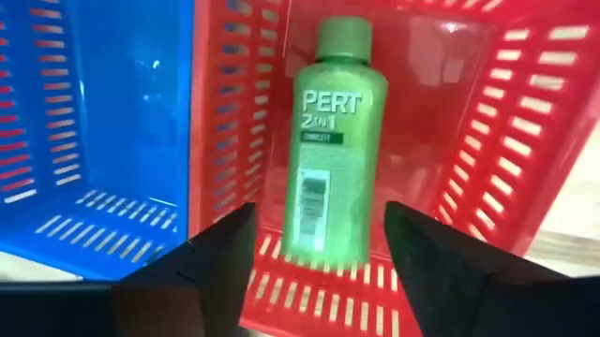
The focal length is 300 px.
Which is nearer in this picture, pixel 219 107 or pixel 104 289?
pixel 104 289

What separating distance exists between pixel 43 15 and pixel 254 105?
0.375 feet

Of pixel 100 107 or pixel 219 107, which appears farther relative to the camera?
pixel 100 107

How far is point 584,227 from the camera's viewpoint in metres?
0.141

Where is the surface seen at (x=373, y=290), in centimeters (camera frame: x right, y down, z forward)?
(3.8, 6.3, 15.5)

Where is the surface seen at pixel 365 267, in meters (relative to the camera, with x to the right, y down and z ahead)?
(0.037, 0.055, 0.167)

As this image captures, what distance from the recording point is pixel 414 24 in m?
0.127

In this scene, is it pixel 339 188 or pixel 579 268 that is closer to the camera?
pixel 339 188

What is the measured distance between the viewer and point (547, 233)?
146 mm

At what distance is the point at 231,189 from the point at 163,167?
75 mm

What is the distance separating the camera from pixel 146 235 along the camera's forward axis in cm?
16.9

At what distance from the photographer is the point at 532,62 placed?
0.330 feet

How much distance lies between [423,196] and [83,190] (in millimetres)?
198

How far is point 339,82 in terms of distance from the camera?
0.116m

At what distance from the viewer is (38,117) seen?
155 millimetres

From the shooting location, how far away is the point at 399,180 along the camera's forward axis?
0.500ft

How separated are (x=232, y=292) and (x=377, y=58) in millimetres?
111
